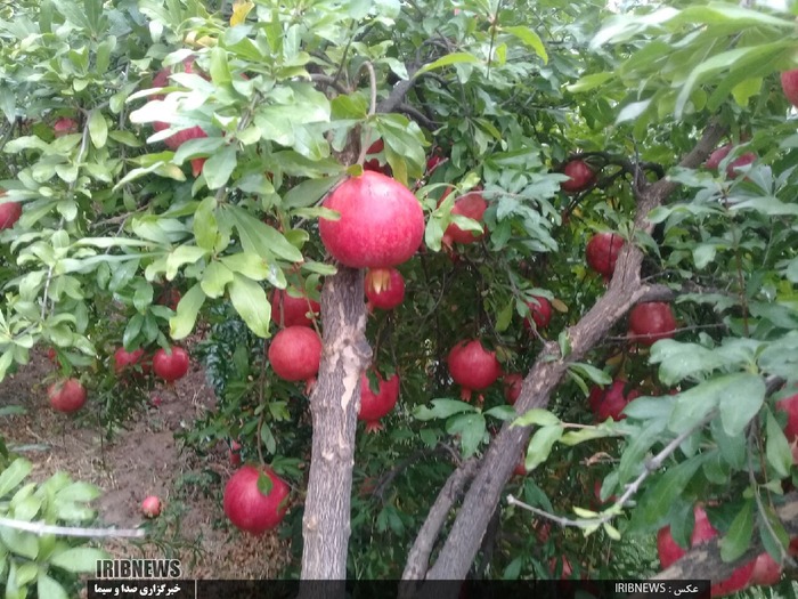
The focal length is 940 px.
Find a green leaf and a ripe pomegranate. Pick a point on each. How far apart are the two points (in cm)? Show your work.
Green leaf: pixel (251, 304), depth ≈ 80.6 cm
Ripe pomegranate: pixel (373, 223), depth ≈ 84.6 cm
Gap across the image ≈ 12.6 cm
Depth gap = 84.6 - 80.6 = 4.0 cm
Total distance = sqrt(gap across the image^2 + depth gap^2) = sqrt(12.6^2 + 4.0^2) = 13.2 cm
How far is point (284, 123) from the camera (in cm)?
75.2
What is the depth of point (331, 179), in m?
0.866
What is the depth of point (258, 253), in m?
0.826
